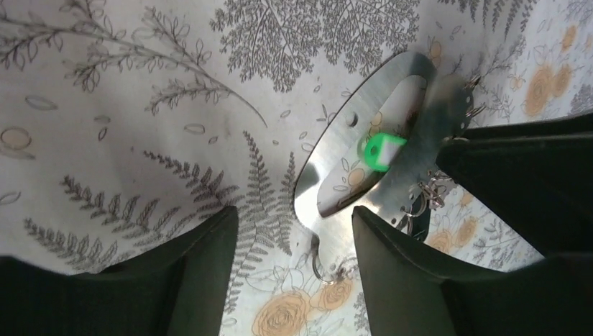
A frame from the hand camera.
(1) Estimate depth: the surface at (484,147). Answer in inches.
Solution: 5.8in
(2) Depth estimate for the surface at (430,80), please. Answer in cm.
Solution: 19.7cm
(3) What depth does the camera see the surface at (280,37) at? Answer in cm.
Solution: 14.0cm
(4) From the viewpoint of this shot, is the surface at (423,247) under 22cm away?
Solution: yes
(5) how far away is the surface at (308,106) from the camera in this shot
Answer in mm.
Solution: 157mm
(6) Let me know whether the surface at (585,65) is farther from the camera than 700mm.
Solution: no
